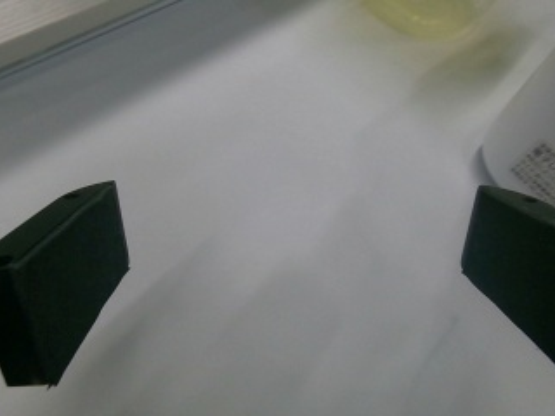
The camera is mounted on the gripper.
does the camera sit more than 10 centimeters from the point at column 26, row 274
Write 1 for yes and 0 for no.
0
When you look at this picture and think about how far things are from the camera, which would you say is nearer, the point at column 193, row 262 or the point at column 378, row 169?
the point at column 193, row 262
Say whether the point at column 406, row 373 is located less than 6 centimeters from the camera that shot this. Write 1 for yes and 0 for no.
0
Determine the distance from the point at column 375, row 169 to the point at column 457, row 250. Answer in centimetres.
roughly 4.4 centimeters
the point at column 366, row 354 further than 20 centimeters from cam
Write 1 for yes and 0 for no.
0
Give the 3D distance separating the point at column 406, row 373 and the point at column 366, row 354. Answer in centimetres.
roughly 1.3 centimeters
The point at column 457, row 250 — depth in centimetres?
roughly 14.2 centimeters
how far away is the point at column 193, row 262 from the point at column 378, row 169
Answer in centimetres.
roughly 8.5 centimeters
